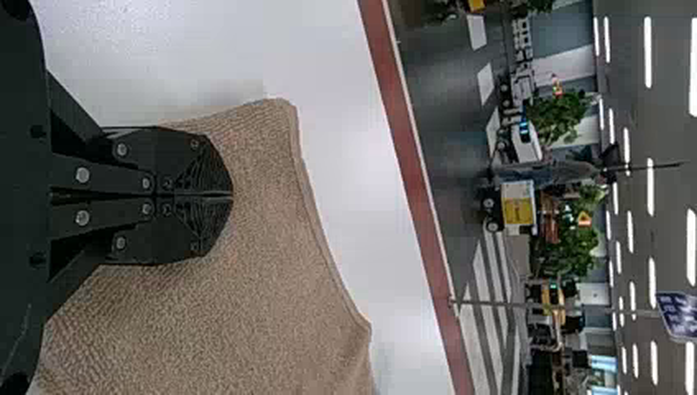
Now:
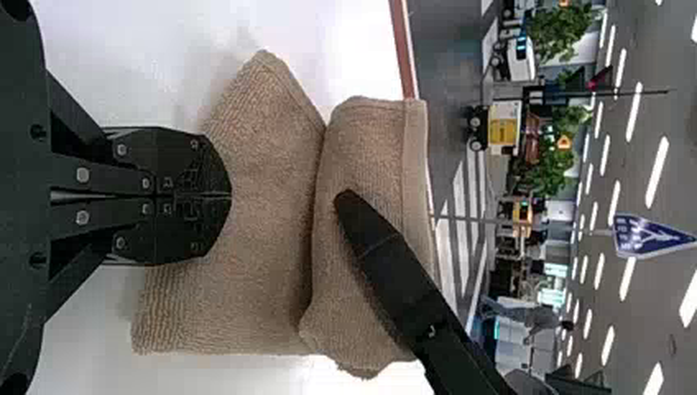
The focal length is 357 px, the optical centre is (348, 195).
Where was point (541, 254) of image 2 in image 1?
[582, 343]
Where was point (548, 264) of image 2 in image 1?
[592, 355]
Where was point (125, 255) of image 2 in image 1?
on the gripper
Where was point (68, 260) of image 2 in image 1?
on the gripper
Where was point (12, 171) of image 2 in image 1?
on the gripper
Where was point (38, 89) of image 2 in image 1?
on the gripper
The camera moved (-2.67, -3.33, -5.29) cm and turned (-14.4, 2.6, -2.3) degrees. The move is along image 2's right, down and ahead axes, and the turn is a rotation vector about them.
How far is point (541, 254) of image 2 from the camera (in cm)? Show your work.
Same point in image 1: (582, 343)
Lens distortion: small
Corrected for the turn = (582, 343) rotated by (14.4, -2.6, 2.3) degrees = (541, 251)
Disparity in y = 251 - 254 = -3 px, too small to triangulate
Depth by eye ≈ 795.6 cm
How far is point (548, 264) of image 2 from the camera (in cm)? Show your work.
Same point in image 1: (592, 355)
Lens distortion: small
Corrected for the turn = (592, 355) rotated by (14.4, -2.6, 2.3) degrees = (548, 262)
Disparity in y = 262 - 264 = -2 px, too small to triangulate
Depth by eye ≈ 787.3 cm
